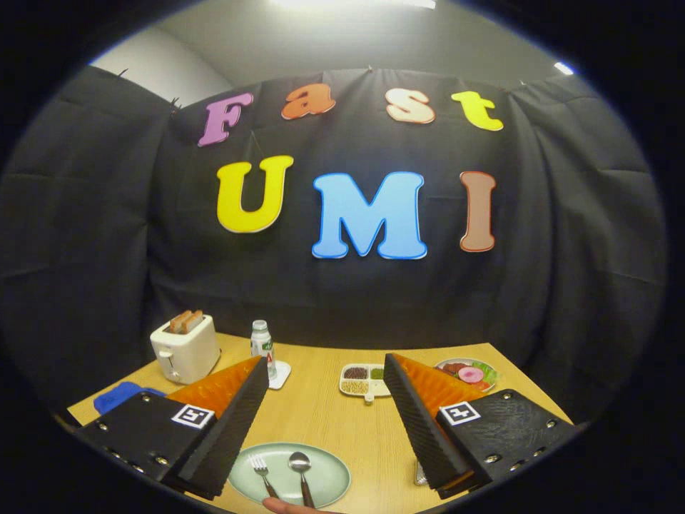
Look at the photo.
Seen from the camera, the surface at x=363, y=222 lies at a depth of 64.5 cm.
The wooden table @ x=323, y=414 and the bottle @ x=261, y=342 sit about 25.1 cm from each other.
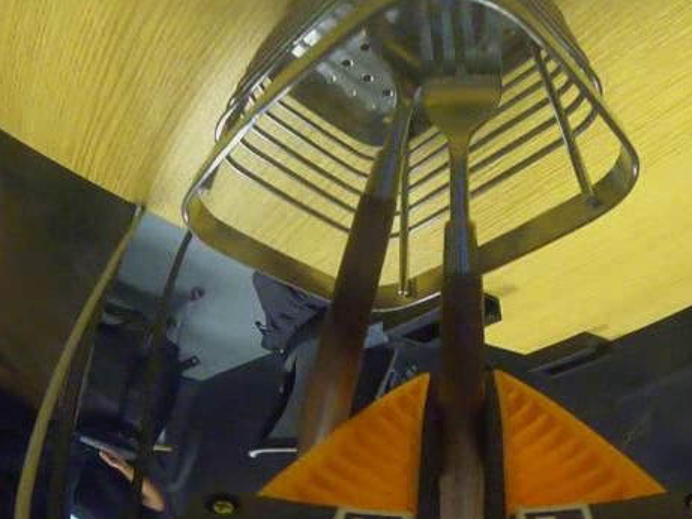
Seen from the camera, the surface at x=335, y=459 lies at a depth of 10.2 cm.
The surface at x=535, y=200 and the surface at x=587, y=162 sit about 4.3 cm from each other.
